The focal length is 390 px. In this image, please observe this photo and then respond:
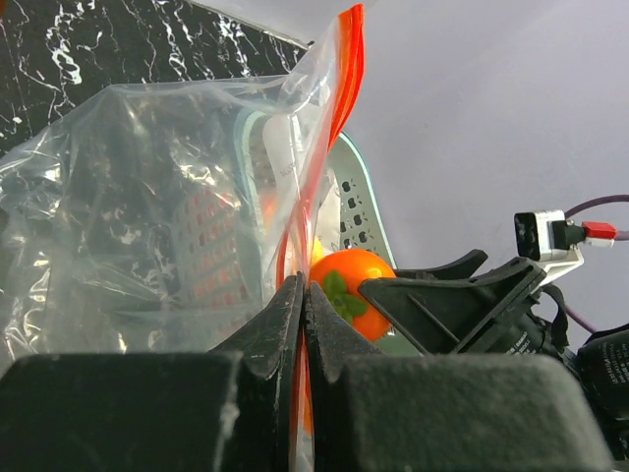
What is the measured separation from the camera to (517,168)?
2.238ft

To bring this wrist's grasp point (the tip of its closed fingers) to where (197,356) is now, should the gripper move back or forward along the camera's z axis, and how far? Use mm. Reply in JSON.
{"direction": "back", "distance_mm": 115}

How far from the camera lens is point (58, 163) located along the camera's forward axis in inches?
14.77

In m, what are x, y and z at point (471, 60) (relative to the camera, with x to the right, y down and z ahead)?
(0.307, -0.333, 0.714)

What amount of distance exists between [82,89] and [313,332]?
45.2cm

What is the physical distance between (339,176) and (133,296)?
0.264 meters

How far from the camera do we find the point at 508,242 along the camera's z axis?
70.2cm

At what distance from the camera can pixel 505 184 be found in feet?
2.285

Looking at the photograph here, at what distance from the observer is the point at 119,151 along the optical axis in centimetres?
41.2

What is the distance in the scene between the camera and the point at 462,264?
1.155ft

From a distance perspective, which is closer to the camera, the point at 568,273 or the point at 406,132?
the point at 568,273

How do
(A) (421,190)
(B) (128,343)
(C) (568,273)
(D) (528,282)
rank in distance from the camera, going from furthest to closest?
1. (A) (421,190)
2. (C) (568,273)
3. (B) (128,343)
4. (D) (528,282)

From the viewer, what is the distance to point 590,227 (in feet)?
0.873

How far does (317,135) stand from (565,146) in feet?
2.118

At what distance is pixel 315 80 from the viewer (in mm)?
172

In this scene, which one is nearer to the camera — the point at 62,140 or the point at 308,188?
the point at 308,188

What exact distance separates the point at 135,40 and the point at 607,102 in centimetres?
70.8

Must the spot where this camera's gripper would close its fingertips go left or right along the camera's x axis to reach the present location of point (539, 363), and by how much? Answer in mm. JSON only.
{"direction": "right", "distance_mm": 22}

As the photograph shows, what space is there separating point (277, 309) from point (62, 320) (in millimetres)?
306

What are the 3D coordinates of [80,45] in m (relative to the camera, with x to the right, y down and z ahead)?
(-0.262, -0.223, 0.439)

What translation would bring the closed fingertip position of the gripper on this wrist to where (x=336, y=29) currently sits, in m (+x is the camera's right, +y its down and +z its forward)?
(0.015, -0.113, 0.024)

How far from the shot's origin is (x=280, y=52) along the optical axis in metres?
0.763

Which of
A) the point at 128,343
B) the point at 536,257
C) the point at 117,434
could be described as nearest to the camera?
the point at 117,434

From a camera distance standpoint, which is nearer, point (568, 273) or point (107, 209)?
point (107, 209)

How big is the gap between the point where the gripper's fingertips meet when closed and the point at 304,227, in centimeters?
2.7

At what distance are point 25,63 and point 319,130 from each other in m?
0.388

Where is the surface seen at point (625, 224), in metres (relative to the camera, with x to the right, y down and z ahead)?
(0.495, -0.022, 0.593)
